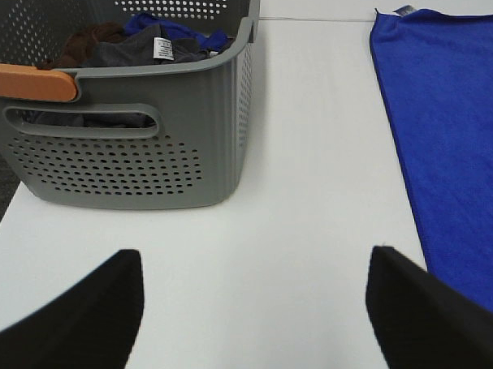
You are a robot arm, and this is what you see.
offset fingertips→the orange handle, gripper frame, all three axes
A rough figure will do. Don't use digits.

Left by sixteen centimetres; up by three centimetres; forward by nineteen centimetres.

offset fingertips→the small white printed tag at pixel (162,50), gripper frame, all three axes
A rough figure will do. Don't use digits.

Left by eleven centimetres; up by three centimetres; forward by forty-three centimetres.

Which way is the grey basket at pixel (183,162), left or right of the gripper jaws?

Left.

